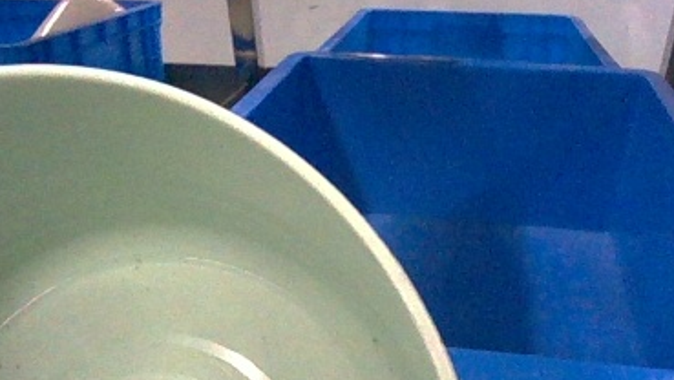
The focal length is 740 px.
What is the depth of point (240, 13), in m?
1.098
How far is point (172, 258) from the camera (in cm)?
11.8
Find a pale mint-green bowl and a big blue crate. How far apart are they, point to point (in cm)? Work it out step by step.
Pale mint-green bowl: pixel (103, 355), depth ≈ 12.1 cm
Big blue crate: pixel (379, 31), depth ≈ 111.5 cm
Difference across the image ≈ 35.6 cm
Depth difference = 111.5 - 12.1 = 99.4 cm
Total distance = sqrt(difference across the image^2 + depth difference^2) = sqrt(35.6^2 + 99.4^2) = 105.6 cm
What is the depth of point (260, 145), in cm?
8.2
